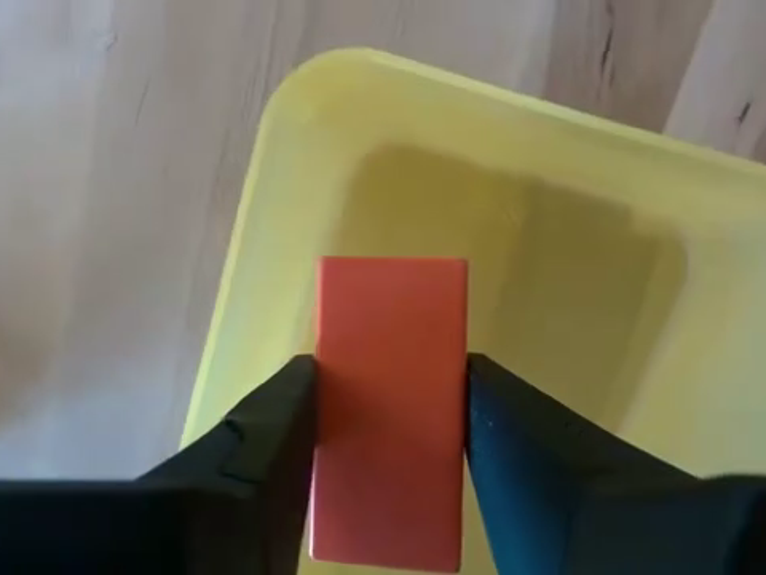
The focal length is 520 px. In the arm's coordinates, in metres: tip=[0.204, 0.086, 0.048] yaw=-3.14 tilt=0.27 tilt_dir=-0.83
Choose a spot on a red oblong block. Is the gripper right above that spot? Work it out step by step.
Red oblong block: at (391, 348)
Where the gripper would land: (391, 382)
Error right in the image: about 0.000 m
Error up in the image: about 0.009 m
Image right, in the arm's axes = (cos(yaw), sin(yaw)) = (cos(-3.14), sin(-3.14)) = (-1.000, -0.002)
Image up, in the arm's axes = (-sin(yaw), cos(yaw)) = (0.002, -1.000)
Move = error right * image right + error up * image up = 0.000 * (-1.000, -0.002) + 0.009 * (0.002, -1.000) = (0.000, -0.009) m
Target = tip + move = (0.204, 0.086) + (0.000, -0.009) = (0.204, 0.077) m
Length of the move = sqrt(0.000^2 + (-0.009)^2) = 0.009 m
Lined up (within 0.02 m)? 0.009 < 0.02, so yes
